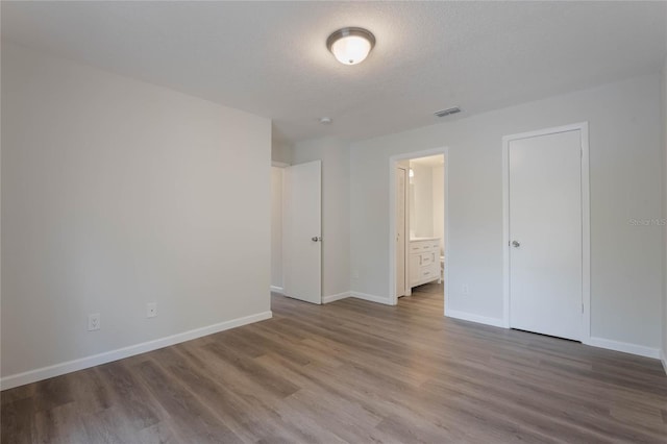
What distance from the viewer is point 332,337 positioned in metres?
3.08

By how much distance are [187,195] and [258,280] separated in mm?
1244

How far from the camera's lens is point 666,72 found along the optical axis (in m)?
2.29

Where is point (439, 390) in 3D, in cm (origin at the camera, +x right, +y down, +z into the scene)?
(72, 114, 209)

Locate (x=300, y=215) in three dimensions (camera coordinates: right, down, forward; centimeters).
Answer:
(-49, -10, 462)

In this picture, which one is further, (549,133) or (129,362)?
(549,133)

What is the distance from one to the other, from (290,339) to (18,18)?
10.0 ft

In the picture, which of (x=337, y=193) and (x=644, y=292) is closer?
(x=644, y=292)

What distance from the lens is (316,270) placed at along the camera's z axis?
4.41 meters

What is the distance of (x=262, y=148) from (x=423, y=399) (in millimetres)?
2965

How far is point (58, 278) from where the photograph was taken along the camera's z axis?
2311 mm

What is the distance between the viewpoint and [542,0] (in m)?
1.73

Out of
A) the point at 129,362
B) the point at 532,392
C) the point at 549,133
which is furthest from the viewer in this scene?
the point at 549,133

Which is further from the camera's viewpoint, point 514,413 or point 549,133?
point 549,133

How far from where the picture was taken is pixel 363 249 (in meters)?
4.70

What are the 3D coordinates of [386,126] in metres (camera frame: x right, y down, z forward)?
(0.68, -1.23, 3.98)

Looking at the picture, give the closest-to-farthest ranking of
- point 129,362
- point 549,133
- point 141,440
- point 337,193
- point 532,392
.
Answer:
point 141,440 < point 532,392 < point 129,362 < point 549,133 < point 337,193

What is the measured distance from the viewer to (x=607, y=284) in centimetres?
278

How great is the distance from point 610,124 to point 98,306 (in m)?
4.66

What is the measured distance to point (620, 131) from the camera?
8.90 ft

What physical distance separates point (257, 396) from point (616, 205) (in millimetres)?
3344

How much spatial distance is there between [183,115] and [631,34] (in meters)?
3.55

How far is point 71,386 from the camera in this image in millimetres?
2158
